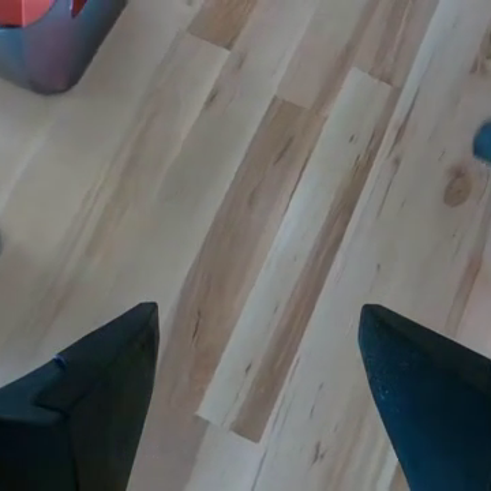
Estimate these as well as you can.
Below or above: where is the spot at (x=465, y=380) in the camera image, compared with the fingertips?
Below.

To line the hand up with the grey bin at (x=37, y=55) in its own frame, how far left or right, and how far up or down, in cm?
Left 12.9 centimeters and up 7.6 centimeters.

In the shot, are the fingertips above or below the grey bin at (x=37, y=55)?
Below.

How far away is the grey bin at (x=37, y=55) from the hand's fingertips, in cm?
Approx. 25.0 centimeters.

